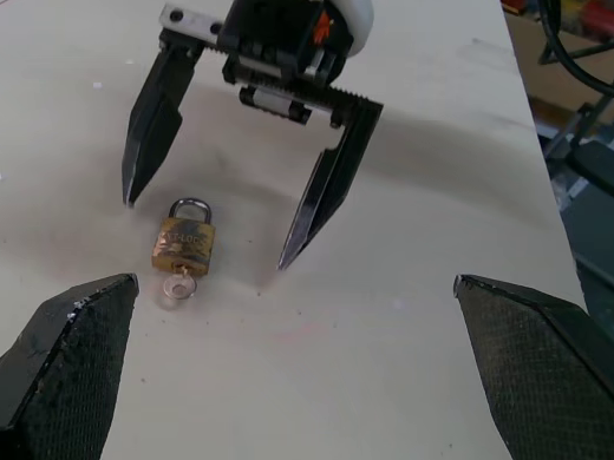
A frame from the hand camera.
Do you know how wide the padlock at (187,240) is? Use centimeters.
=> approximately 2.2 cm
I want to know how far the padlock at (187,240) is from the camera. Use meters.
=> approximately 0.192 m
